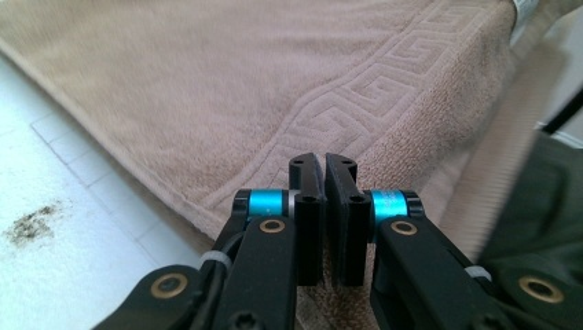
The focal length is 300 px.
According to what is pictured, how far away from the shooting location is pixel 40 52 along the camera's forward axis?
0.214 meters

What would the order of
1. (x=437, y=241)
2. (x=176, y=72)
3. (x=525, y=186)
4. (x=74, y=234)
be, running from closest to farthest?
(x=437, y=241) < (x=74, y=234) < (x=176, y=72) < (x=525, y=186)

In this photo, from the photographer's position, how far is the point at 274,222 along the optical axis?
0.241 feet

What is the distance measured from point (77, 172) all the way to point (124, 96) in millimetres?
57

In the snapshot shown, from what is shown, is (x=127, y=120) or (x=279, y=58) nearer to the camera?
(x=127, y=120)

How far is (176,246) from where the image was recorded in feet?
0.477

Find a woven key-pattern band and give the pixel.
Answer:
(358, 96)

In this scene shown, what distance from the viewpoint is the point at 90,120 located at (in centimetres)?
18.2

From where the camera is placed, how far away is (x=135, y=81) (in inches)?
8.05

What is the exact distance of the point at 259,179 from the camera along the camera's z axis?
160mm

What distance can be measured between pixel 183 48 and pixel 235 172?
0.123 meters

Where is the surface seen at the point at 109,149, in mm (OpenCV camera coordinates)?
(-104, -9, 170)

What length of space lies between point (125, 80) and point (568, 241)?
375 mm

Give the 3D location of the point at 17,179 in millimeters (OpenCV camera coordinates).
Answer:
(-153, 8, 165)

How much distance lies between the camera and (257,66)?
215 millimetres

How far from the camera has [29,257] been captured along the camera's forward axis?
0.461ft

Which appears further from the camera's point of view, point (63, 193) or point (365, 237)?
point (63, 193)

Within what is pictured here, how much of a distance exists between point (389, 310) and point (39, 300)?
149 mm
